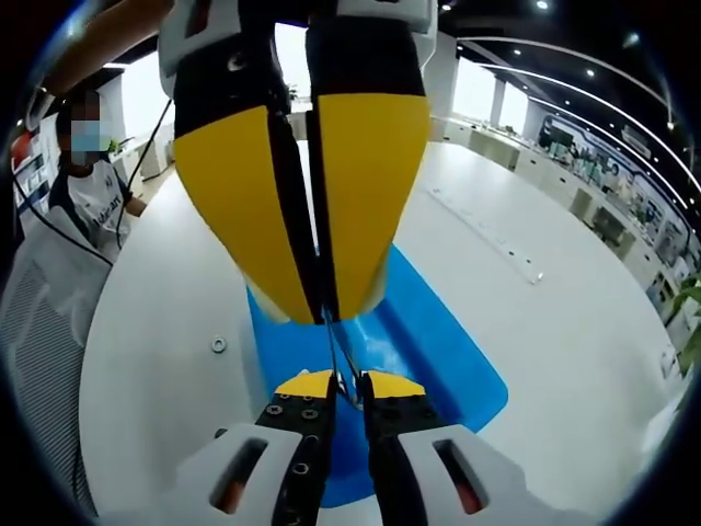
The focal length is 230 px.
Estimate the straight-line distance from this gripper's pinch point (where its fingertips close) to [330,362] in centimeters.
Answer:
4.6

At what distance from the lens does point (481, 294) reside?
0.750 feet

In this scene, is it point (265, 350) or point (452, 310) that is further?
point (452, 310)

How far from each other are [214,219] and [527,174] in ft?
8.743

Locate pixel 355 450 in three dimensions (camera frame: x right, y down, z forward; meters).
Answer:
(0.002, 0.118, 0.116)

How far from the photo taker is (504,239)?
31.7 centimetres

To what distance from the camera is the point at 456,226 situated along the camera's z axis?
330 millimetres

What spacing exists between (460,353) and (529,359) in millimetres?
115

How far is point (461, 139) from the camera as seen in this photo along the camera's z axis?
2.542m

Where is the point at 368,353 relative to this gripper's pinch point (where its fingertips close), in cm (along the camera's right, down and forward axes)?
(0.8, 0.4, 4.7)

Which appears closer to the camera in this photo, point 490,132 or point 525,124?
point 490,132

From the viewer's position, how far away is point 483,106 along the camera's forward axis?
3.352 m

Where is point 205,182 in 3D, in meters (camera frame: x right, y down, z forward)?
(-0.028, -0.016, 0.035)

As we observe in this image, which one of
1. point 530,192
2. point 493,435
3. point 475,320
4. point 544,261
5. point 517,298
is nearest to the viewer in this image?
point 493,435

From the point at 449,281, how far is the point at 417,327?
96 mm

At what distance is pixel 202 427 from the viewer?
11.1 centimetres

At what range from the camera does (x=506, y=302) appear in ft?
0.720

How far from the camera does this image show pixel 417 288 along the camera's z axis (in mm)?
167

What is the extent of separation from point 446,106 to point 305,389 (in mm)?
4800

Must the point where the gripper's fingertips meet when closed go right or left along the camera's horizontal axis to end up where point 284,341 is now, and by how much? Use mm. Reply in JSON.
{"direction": "left", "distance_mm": 59}

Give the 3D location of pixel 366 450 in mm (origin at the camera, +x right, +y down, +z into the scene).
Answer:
(9, 119, 116)

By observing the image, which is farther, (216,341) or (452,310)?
(452,310)

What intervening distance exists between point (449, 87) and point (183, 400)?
4897mm

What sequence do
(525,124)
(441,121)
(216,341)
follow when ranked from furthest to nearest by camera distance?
(525,124) > (441,121) > (216,341)

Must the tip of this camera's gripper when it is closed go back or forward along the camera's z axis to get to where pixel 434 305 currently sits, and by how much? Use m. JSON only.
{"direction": "forward", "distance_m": 0.027}

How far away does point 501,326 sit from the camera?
0.646 ft

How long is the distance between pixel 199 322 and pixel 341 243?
20.3cm
